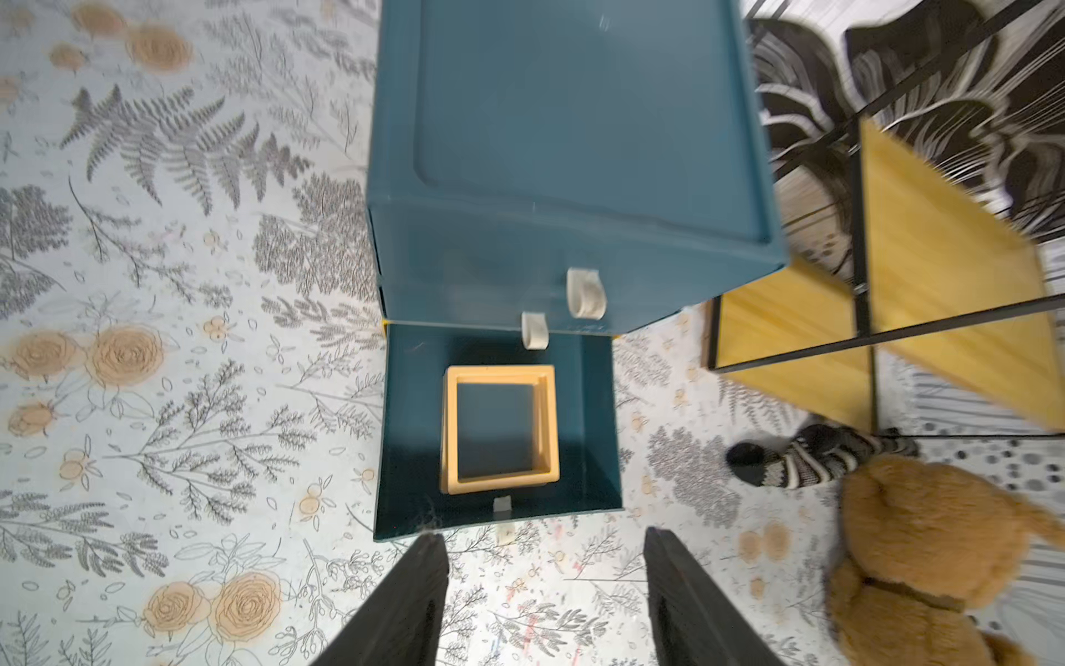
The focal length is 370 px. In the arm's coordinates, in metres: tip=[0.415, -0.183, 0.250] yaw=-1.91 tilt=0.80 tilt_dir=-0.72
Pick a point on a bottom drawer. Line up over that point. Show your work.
Bottom drawer: at (416, 507)
Spot straight below the gripper: (440, 474)
Offset right in the picture: about -0.013 m
Offset up in the picture: about -0.025 m
Picture right, in the arm's axes = (cos(yaw), sin(yaw)) = (cos(-1.91), sin(-1.91)) = (-0.333, -0.943)
Picture up, in the arm's axes = (-sin(yaw), cos(yaw)) = (0.943, -0.333)
Move = offset right * picture right + offset up * picture up = -0.013 * (-0.333, -0.943) + (-0.025) * (0.943, -0.333) = (-0.019, 0.021) m
New position = tip + move = (0.415, -0.183) + (-0.019, 0.021) = (0.396, -0.162) m
Length of the move = sqrt((-0.019)^2 + 0.021^2) = 0.028 m
Already lined up (within 0.02 m)? 0.028 >= 0.02, so no
